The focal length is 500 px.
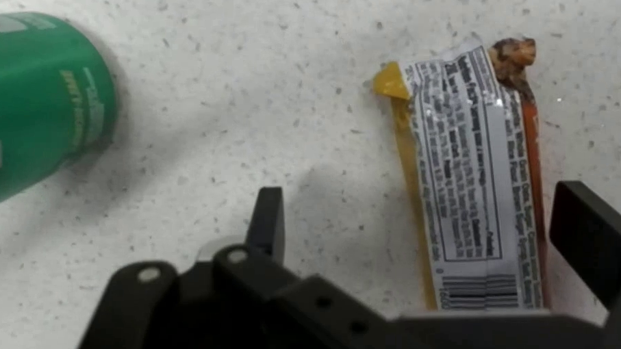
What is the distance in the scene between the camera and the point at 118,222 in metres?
0.21

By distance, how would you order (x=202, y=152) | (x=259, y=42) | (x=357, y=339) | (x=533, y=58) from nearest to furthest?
(x=357, y=339) → (x=533, y=58) → (x=259, y=42) → (x=202, y=152)

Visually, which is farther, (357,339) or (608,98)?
(608,98)

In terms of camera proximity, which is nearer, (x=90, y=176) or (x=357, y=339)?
(x=357, y=339)

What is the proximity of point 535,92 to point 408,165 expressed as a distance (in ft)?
0.16

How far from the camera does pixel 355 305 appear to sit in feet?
0.29

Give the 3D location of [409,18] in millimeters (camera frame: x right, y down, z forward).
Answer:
(33, -52, 162)

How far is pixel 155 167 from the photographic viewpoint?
0.20 metres

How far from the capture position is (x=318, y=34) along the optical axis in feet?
0.56

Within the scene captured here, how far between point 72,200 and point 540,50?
7.45 inches

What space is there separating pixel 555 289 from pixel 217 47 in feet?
0.51

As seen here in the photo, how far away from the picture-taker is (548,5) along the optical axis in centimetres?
15.3

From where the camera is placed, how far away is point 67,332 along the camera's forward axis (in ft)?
0.79

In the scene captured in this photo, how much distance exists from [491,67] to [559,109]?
0.04 metres

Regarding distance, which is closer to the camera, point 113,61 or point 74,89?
point 74,89

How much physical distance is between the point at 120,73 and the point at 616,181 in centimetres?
18.2

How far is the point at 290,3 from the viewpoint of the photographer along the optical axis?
0.547 feet

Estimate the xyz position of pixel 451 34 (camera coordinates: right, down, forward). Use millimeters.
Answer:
(47, -46, 161)

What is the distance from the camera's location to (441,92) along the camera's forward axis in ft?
0.49

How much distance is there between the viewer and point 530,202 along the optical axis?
0.15 meters

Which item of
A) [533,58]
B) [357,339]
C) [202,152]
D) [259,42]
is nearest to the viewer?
[357,339]

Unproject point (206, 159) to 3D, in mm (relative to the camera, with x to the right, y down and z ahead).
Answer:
(-40, -6, 195)

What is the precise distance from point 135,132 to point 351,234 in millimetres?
93
